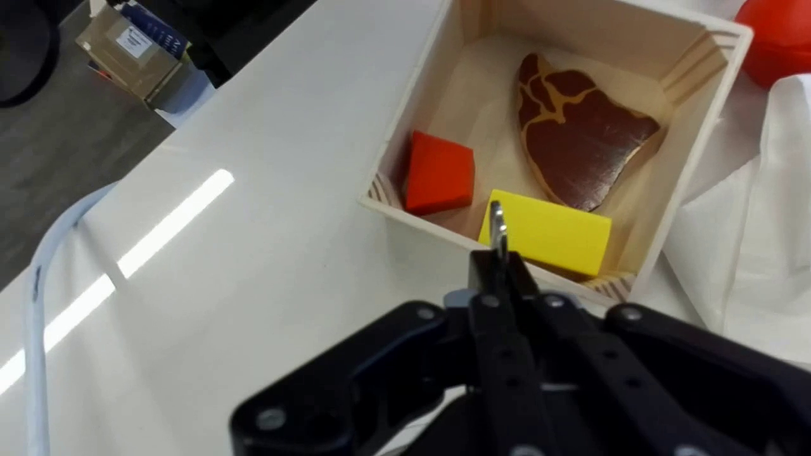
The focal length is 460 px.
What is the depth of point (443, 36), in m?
0.23
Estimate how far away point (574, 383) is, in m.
0.10
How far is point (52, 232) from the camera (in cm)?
30.5
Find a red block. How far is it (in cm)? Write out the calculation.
Location: (440, 170)
Endpoints: (437, 212), (445, 140)
Size in the image = sqrt((445 - 437)^2 + (212 - 140)^2) = 72 px
True size ≈ 3.6 cm
Depth = focal length * true size / size in the image = 460 * 3.6 / 72 = 23.0 cm
